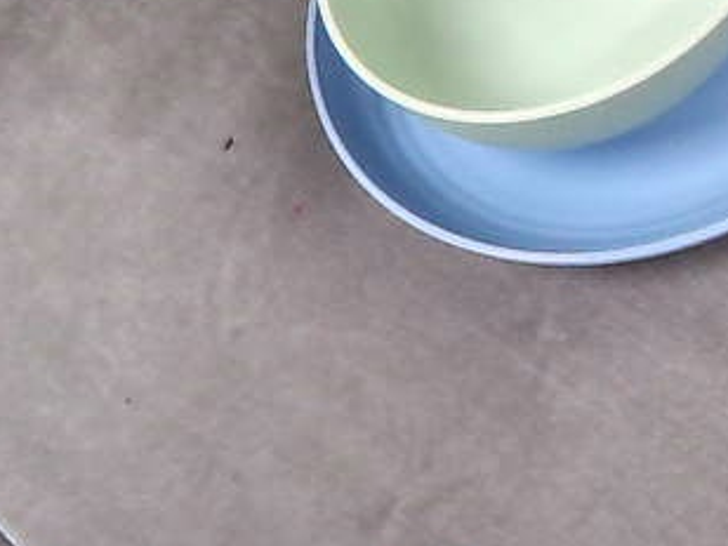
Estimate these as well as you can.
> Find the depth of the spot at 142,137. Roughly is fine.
40 cm
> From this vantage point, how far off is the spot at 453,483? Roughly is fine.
30 cm
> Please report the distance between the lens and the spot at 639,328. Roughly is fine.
30 cm
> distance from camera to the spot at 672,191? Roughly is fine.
31 cm
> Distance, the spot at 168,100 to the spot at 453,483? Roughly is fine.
19 cm
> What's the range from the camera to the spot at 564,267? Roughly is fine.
32 cm
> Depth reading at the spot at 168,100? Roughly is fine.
41 cm
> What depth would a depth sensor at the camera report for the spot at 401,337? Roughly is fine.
33 cm
